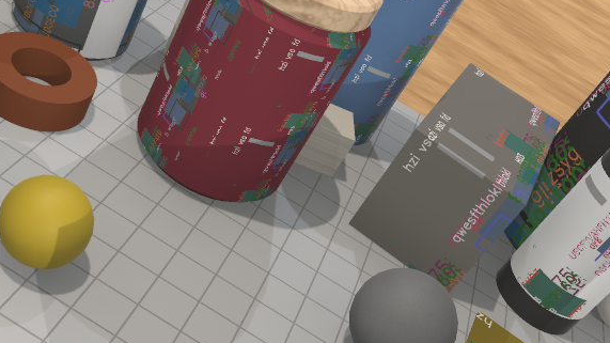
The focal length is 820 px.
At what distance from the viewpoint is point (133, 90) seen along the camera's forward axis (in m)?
0.475

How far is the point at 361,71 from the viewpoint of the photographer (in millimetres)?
498

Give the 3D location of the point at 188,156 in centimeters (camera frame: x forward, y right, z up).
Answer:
(41.3, -5.9, 0.8)

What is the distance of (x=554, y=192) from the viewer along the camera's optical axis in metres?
0.516

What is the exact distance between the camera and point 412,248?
1.527ft

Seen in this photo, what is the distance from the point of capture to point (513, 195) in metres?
0.431

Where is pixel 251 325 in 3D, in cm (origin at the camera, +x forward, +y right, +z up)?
(37.8, -2.5, -7.2)

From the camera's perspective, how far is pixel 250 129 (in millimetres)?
400

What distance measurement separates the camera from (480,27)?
88.9 centimetres

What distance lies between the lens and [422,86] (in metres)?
0.937
